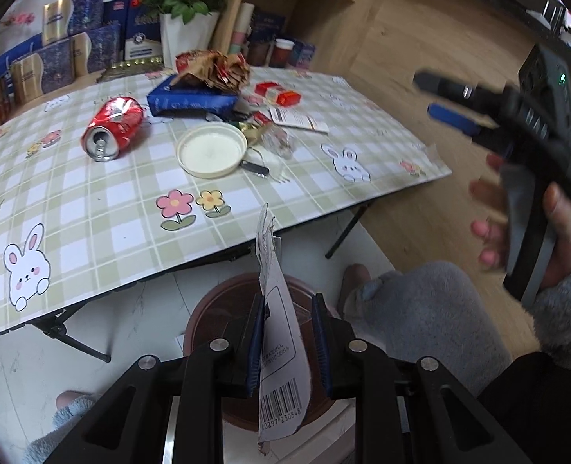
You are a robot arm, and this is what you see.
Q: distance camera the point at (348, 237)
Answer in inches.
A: It's about 38.4 inches away.
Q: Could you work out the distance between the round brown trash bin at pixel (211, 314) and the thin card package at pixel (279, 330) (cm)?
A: roughly 30.5 centimeters
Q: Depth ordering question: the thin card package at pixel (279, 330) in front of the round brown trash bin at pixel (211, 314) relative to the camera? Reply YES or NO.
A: YES.
